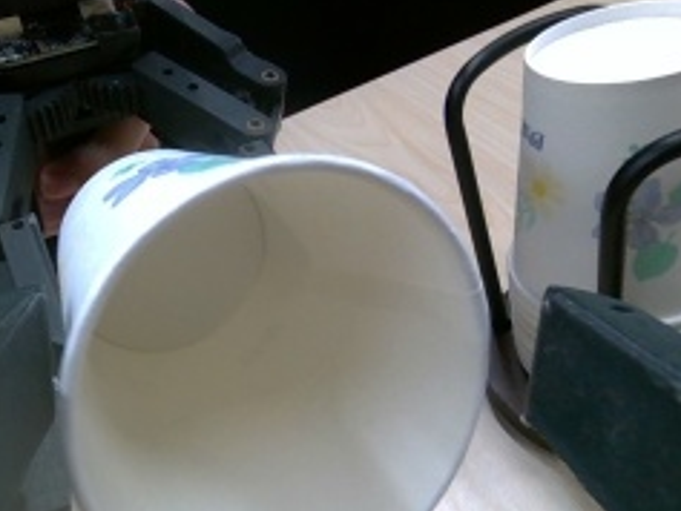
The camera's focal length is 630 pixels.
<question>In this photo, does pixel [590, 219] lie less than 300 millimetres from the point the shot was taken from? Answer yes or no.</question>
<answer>yes</answer>
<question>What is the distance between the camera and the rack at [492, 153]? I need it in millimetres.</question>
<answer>roughly 416 millimetres</answer>
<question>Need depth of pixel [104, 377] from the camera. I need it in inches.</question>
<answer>roughly 5.2 inches</answer>
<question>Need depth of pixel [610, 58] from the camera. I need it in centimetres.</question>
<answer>roughly 18.6 centimetres</answer>
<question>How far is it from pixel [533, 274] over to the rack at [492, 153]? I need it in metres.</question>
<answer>roughly 0.206 metres</answer>
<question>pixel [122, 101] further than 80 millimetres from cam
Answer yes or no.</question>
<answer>yes</answer>
